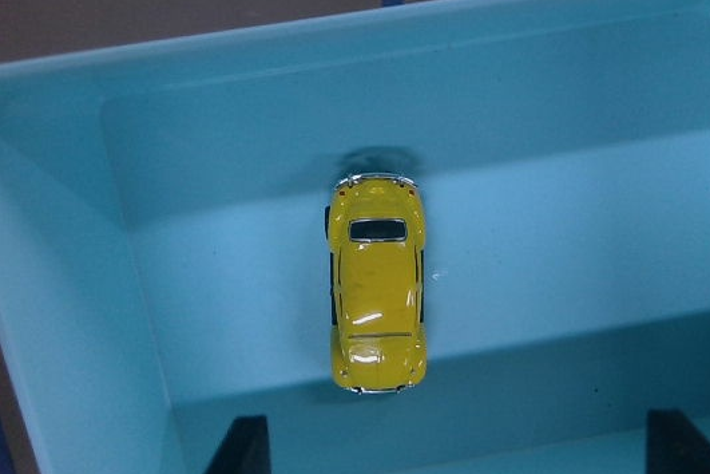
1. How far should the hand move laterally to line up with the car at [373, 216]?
Left: 2.8 centimeters.
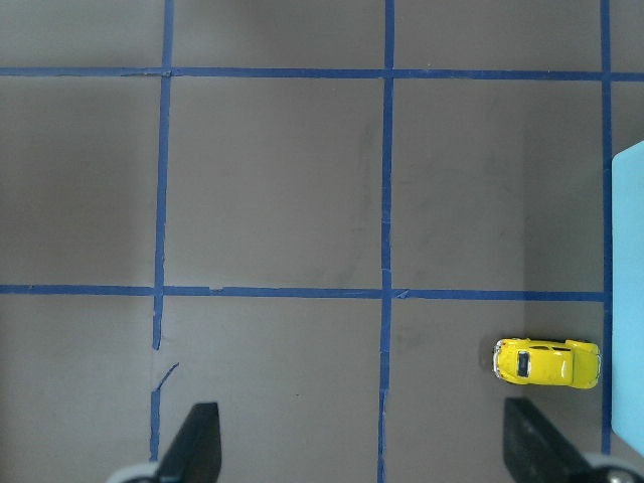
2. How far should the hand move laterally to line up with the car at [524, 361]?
Right: 18.9 centimeters.
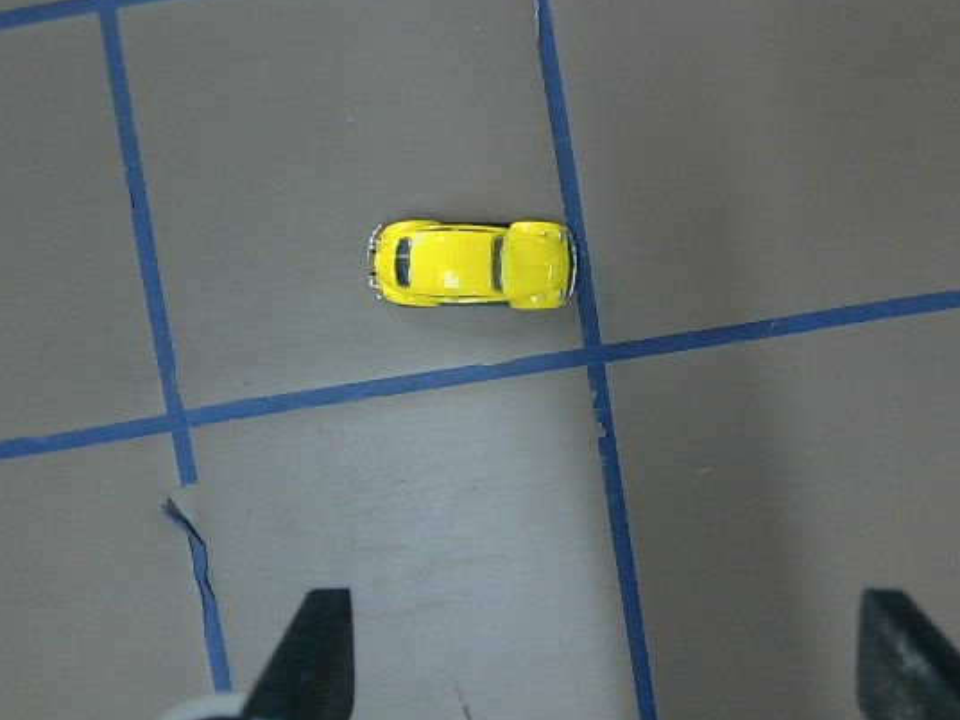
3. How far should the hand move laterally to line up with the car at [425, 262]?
Left: 7.0 centimeters.
